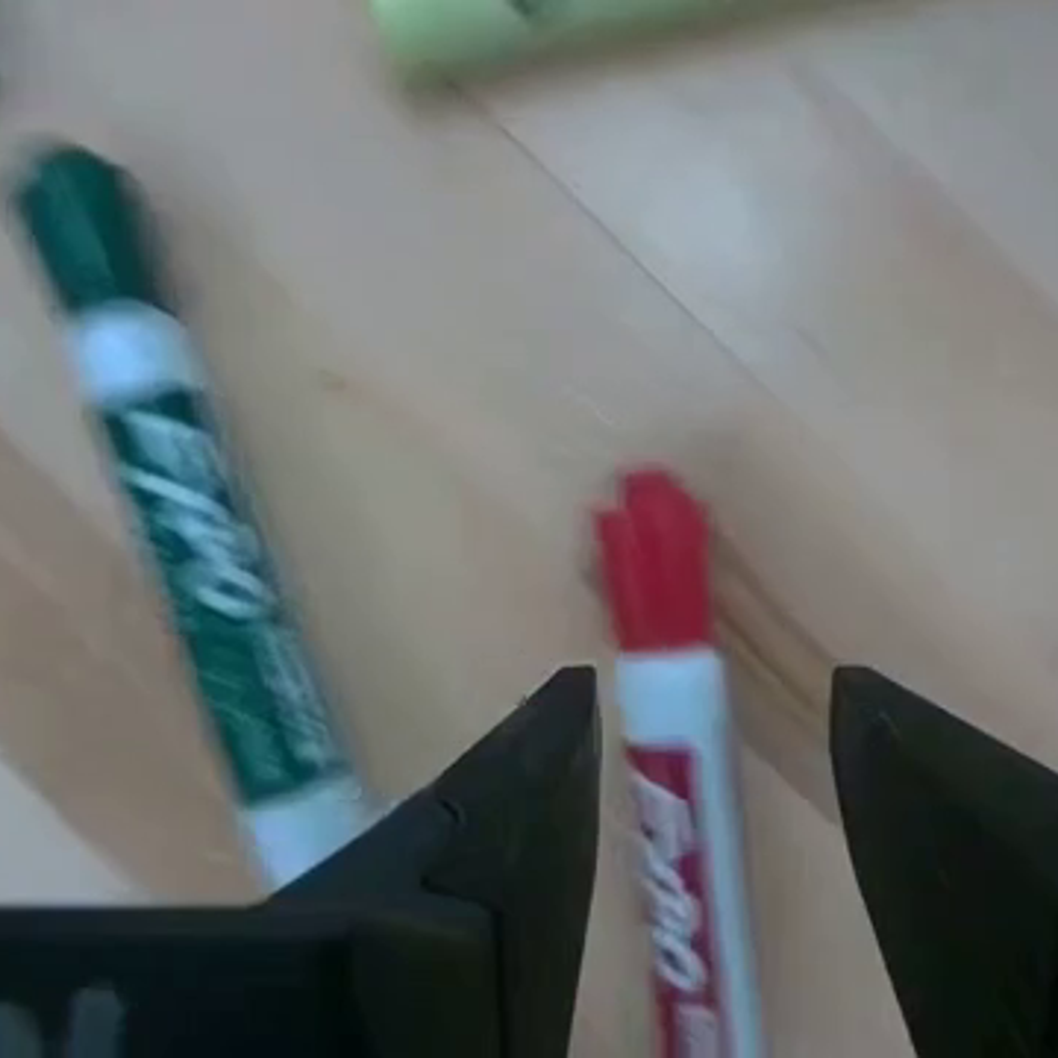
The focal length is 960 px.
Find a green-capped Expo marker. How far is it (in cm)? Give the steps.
Location: (133, 357)
Endpoints: (135, 528), (239, 488)
Size in the image = √((239 − 135)² + (528 − 488)²) = 111 px
True size ≈ 1.6 cm
Distance from the camera = focal length × true size / size in the image = 960 × 1.6 / 111 = 13.8 cm
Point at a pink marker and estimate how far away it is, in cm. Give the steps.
Location: (668, 671)
Endpoints: (631, 772), (734, 759)
Size in the image = √((734 − 631)² + (772 − 759)²) = 104 px
True size ≈ 1.6 cm
Distance from the camera = focal length × true size / size in the image = 960 × 1.6 / 104 = 14.8 cm
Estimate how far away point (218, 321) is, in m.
0.157
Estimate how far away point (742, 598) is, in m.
0.156
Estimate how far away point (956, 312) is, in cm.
15.5
